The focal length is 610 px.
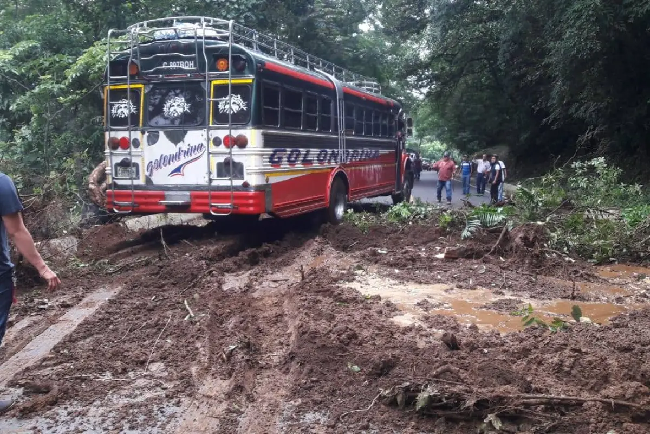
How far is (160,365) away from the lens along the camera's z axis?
514 cm

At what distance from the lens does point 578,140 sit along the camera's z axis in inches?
886

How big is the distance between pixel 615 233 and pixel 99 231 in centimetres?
845

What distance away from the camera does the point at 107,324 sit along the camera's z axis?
20.1ft

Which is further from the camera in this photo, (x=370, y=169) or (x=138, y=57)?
(x=370, y=169)

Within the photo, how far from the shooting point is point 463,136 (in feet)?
129

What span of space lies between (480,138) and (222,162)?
31888 millimetres

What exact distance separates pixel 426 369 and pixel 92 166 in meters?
11.2

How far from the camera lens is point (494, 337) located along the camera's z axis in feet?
18.6

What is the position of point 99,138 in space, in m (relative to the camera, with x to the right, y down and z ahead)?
(-5.14, -1.80, 13.98)

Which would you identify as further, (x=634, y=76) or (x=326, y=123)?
(x=634, y=76)

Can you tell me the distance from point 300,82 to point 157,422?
775 cm

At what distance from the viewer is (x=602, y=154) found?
70.8 feet

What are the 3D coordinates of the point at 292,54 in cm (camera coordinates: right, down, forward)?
(-60, -301, 1135)

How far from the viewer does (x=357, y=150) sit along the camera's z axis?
1420cm

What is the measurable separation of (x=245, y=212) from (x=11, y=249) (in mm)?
3289

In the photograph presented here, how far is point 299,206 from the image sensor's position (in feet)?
36.1

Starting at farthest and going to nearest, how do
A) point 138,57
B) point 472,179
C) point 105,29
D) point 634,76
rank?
point 472,179, point 634,76, point 105,29, point 138,57

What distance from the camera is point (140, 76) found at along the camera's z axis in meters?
9.75

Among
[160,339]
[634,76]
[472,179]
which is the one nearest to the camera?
[160,339]

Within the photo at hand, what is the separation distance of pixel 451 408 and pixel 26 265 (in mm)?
5522

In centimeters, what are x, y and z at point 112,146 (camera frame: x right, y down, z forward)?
(-343, -114, 990)

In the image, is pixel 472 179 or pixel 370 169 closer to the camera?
pixel 370 169
